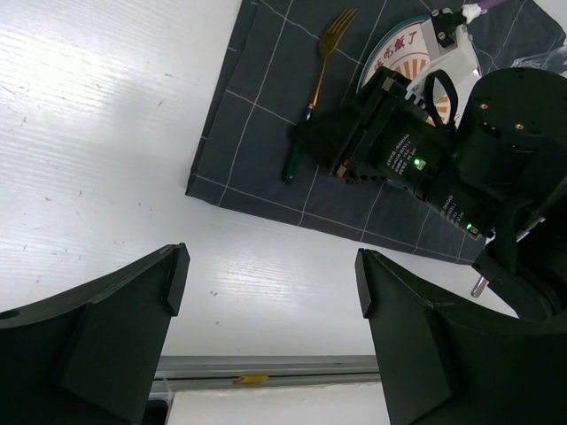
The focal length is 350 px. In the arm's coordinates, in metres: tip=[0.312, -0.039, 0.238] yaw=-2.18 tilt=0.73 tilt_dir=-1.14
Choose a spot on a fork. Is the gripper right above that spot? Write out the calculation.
Fork: pixel (330, 40)
Where the gripper would land: (185, 177)
Error right in the image ≈ 0.155 m
Error up in the image ≈ 0.138 m
Image right, in the arm's axes = (cos(yaw), sin(yaw)) = (cos(-2.18), sin(-2.18)) = (-0.572, -0.820)
Image up, in the arm's axes = (-sin(yaw), cos(yaw)) = (0.820, -0.572)
Move = error right * image right + error up * image up = 0.155 * (-0.572, -0.820) + 0.138 * (0.820, -0.572) = (0.025, -0.206) m
Goal = tip + move = (0.312, -0.039) + (0.025, -0.206) = (0.337, -0.245) m
Length of the move = sqrt(0.025^2 + (-0.206)^2) = 0.208 m
Lined up (within 0.02 m)? 0.208 >= 0.02, so no
